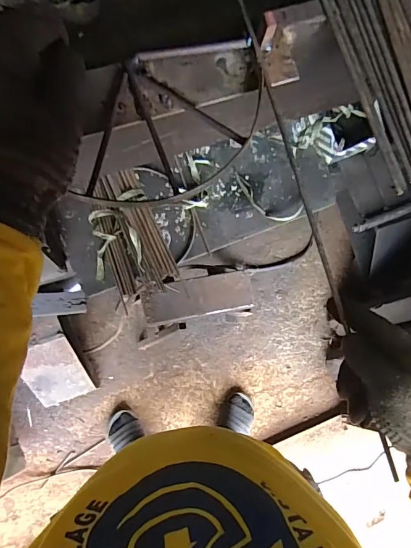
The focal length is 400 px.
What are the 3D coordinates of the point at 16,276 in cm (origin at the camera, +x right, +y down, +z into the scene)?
(-13.2, 0.9, 30.0)

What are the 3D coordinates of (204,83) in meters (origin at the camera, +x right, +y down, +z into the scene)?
(0.002, -0.151, 0.401)

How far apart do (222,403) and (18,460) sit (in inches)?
24.92

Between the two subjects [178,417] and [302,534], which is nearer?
[302,534]

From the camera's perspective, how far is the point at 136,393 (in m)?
1.249

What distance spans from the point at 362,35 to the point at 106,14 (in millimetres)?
1268

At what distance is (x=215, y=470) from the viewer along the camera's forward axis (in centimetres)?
29.5

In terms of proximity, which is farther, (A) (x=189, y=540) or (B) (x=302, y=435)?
(B) (x=302, y=435)

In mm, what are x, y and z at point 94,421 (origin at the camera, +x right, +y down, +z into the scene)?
(-354, 485, 1219)

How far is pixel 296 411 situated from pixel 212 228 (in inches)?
27.56

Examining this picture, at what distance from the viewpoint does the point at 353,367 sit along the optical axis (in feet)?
1.111

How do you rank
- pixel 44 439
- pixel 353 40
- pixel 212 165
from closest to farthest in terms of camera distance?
pixel 353 40
pixel 212 165
pixel 44 439

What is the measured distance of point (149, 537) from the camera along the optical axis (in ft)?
0.777

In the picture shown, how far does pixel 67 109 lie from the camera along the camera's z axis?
335mm

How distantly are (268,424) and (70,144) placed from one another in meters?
1.137

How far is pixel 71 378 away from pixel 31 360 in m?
0.123

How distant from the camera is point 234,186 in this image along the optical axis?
0.996m

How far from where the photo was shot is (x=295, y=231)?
4.555 feet

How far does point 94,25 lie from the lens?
1.476m

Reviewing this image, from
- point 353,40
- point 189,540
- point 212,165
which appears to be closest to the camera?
point 189,540

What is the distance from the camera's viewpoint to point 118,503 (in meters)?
0.266

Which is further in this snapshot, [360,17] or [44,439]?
[44,439]

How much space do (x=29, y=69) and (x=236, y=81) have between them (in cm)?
16.8
